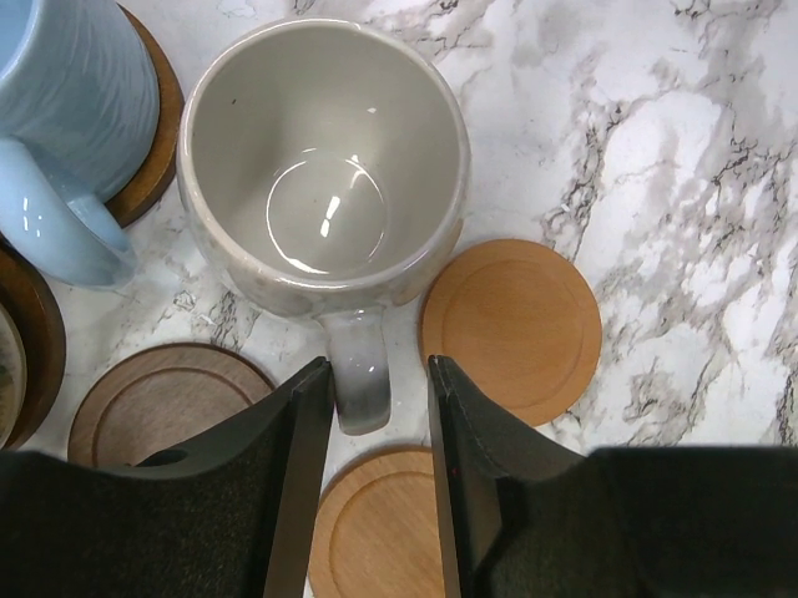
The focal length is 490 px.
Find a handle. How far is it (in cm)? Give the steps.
Location: (359, 388)
Endpoints: (350, 319), (369, 431)
Span in the image = sqrt((369 - 350)^2 + (431 - 319)^2) = 114 px
Real span: about 3.5 cm
Depth = focal length * real span / span in the image = 490 * 3.5 / 114 = 15.0 cm
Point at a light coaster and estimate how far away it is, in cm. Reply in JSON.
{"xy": [511, 329], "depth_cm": 23.0}
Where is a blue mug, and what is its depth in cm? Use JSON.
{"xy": [61, 112], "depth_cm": 14.2}
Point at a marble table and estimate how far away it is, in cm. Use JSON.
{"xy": [675, 148], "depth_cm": 25.5}
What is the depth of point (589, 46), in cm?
24.8
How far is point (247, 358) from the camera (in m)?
0.215
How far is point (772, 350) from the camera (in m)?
0.261
